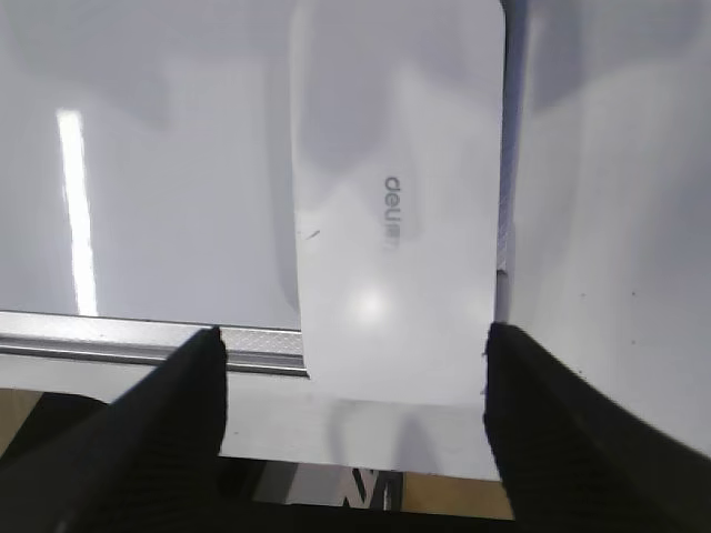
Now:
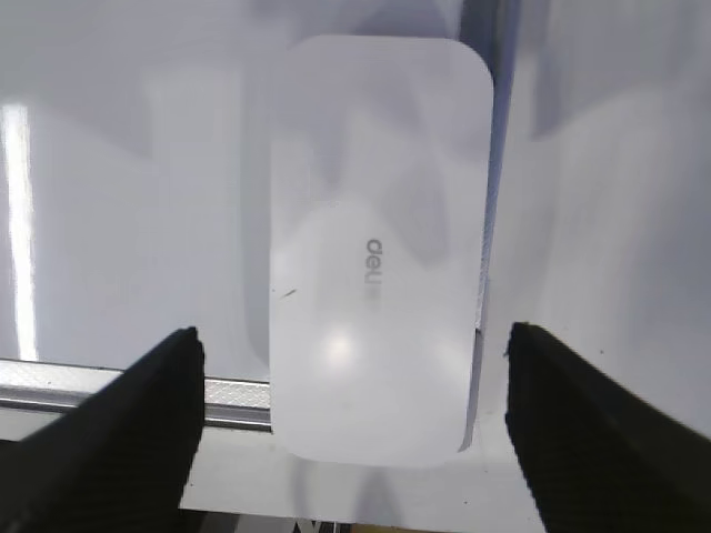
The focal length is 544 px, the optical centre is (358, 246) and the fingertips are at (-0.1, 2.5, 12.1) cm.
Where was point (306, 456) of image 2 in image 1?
[342, 396]
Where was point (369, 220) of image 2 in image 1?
[386, 158]
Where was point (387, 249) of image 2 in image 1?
[404, 187]
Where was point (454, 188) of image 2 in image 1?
[469, 126]
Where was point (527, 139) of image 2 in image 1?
[545, 104]
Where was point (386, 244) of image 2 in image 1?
[403, 182]
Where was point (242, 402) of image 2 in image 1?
[279, 349]
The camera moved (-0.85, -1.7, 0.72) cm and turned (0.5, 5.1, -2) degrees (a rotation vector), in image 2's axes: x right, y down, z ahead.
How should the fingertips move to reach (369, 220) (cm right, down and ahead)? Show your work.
Match in image 1: (386, 158)
Lens distortion: small
With the camera's turn undone = (386, 158) rotated by (-0.5, -5.1, 2) degrees = (341, 163)
Disparity in y = 163 - 220 = -57 px
Pixels from centre = 163 - 246 = -83 px
Depth = (focal length * move down - pixels from centre * move ahead) / disparity = (544 * (-1.7) - (-83) * 0.72) / (-57) = (-924.8 - (-59.76)) / (-57) = -865.04 / (-57) = 15.2 cm
Right of the camera = (x - centre x) * depth / focal length = (369 - 358) * 15.2 / 544 = 0.3 cm
Down from the camera = (y - centre y) * depth / focal length = (220 - 246) * 15.2 / 544 = -0.7 cm
Offset = (right, down, depth) - fingertips = (0.3, -0.7, 15.2) - (-0.1, 2.5, 12.1) = (0.4, -3.2, 3.1) cm
If I closed now, would that point be between the fingertips? no
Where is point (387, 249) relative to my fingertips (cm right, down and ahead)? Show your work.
Match in image 1: (404, 187)
Lens distortion: small
With the camera's turn undone = (404, 187) rotated by (-0.5, -5.1, 2) degrees = (357, 193)
Disparity in y = 193 - 249 = -56 px
Pixels from centre = 193 - 246 = -53 px
Depth = (focal length * move down - pixels from centre * move ahead) / disparity = (544 * (-1.7) - (-53) * 0.72) / (-56) = (-924.8 - (-38.16)) / (-56) = -886.64 / (-56) = 15.8 cm
Right of the camera = (x - centre x) * depth / focal length = (387 - 358) * 15.8 / 544 = 0.8 cm
Down from the camera = (y - centre y) * depth / focal length = (249 - 246) * 15.8 / 544 = 0.1 cm
Offset = (right, down, depth) - fingertips = (0.8, 0.1, 15.8) - (-0.1, 2.5, 12.1) = (0.9, -2.4, 3.7) cm
If I closed now, would that point be between the fingertips? no
